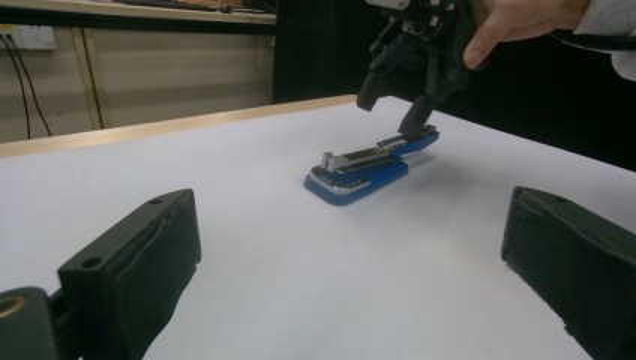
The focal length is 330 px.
Operator: am i right that pixel <344, 287> is further from camera than pixel <101, 44>
Robot: No.
Operator: Pixel <492, 189> — depth in mm?
Robot: ~391 mm.
Operator: closer to camera: pixel <317, 237> or pixel <417, 176>?
Robot: Pixel <317, 237>.
